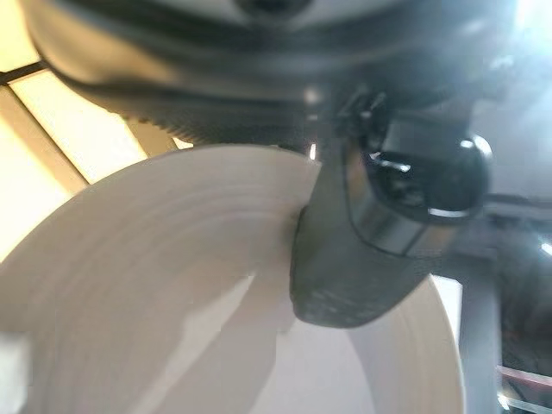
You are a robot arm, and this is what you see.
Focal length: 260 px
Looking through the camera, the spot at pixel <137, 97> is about seven centimetres away.
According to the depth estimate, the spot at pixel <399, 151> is six centimetres from the camera.
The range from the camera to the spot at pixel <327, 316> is twelve centimetres.
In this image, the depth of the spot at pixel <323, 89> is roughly nine centimetres.
